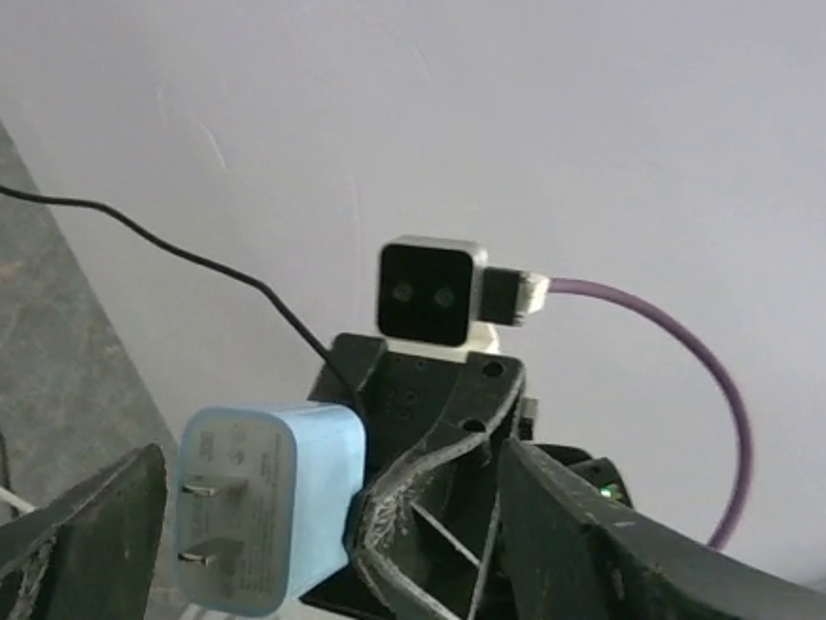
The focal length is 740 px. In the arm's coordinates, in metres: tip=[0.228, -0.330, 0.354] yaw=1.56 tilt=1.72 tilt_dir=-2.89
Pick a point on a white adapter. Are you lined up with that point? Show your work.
White adapter: at (267, 475)
Where the gripper would land if lowered vertically: (294, 482)
Offset right in the image: about -0.004 m
Offset up in the image: about 0.001 m
Image right, in the arm's axes = (cos(yaw), sin(yaw)) = (cos(1.56), sin(1.56)) = (0.011, 1.000)
Image up, in the arm's axes = (-sin(yaw), cos(yaw)) = (-1.000, 0.011)
Move = offset right * image right + offset up * image up = -0.004 * (0.011, 1.000) + 0.001 * (-1.000, 0.011) = (-0.001, -0.004) m
Target = tip + move = (0.228, -0.330) + (-0.001, -0.004) = (0.227, -0.334) m
Distance to move = sqrt((-0.001)^2 + (-0.004)^2) = 0.004 m
Lined up (within 0.02 m)? 0.004 < 0.02, so yes
